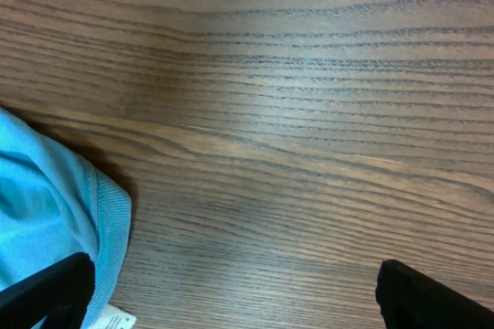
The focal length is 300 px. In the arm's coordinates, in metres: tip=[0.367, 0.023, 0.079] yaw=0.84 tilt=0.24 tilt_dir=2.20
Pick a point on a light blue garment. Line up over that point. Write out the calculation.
Light blue garment: at (7, 201)
Spot straight below the gripper: (228, 189)
Offset right in the picture ~ -0.123 m
Offset up in the picture ~ -0.003 m
Picture right, in the arm's axes = (cos(yaw), sin(yaw)) = (cos(0.84), sin(0.84)) = (0.667, 0.745)
Picture up, in the arm's axes = (-sin(yaw), cos(yaw)) = (-0.745, 0.667)
Move = offset right * picture right + offset up * picture up = -0.123 * (0.667, 0.745) + (-0.003) * (-0.745, 0.667) = (-0.080, -0.094) m
New position = tip + move = (0.367, 0.023) + (-0.080, -0.094) = (0.287, -0.071) m
Distance to move = sqrt((-0.080)**2 + (-0.094)**2) = 0.123 m
Lined up already (within 0.02 m)? 0.123 >= 0.02, so no
